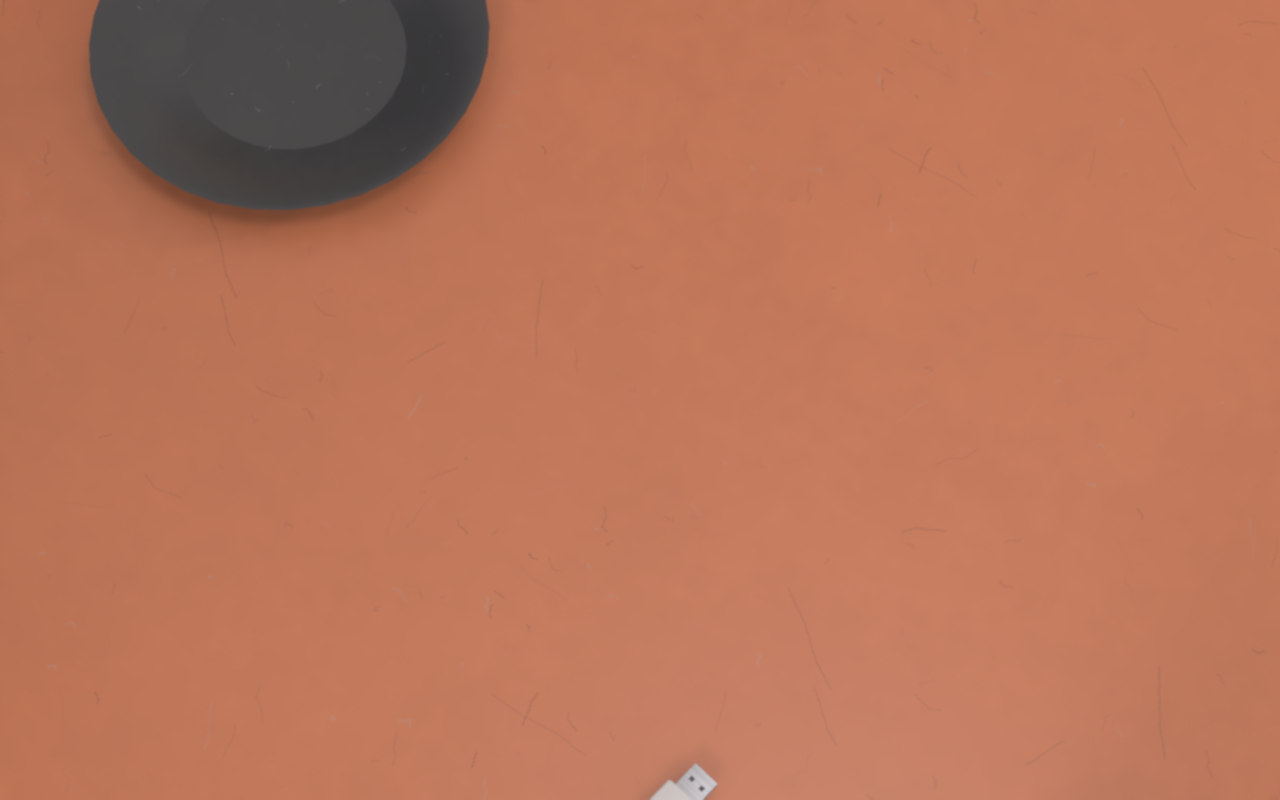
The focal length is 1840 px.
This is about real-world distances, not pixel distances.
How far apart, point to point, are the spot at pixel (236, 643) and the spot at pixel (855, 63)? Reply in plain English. Measured point to point, the spot at pixel (236, 643) and the spot at pixel (855, 63) are 380 mm apart.
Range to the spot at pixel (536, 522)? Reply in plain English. The range from the camera to the spot at pixel (536, 522) is 758 mm.
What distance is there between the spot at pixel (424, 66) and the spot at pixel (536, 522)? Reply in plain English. The 3D distance between the spot at pixel (424, 66) and the spot at pixel (536, 522) comes to 222 mm.
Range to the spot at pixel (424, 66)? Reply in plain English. The camera sees the spot at pixel (424, 66) at a depth of 833 mm.
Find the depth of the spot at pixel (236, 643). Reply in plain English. The spot at pixel (236, 643) has a depth from the camera of 736 mm.
